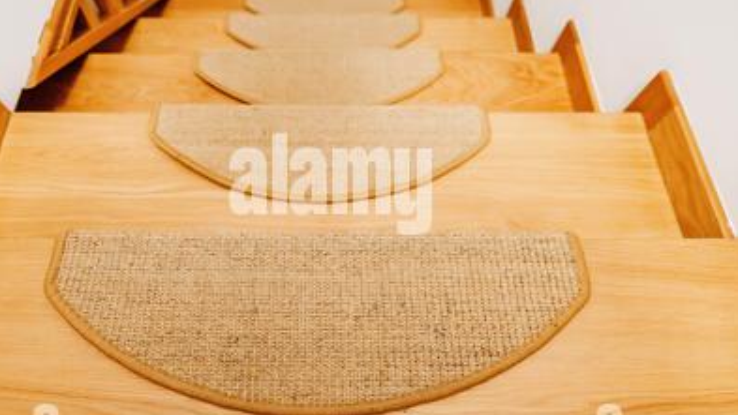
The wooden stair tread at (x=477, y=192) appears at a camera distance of 100.7 centimetres.
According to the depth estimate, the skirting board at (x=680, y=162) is 98.6 centimetres from the camera.
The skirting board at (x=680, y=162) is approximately 6.9 centimetres in width.
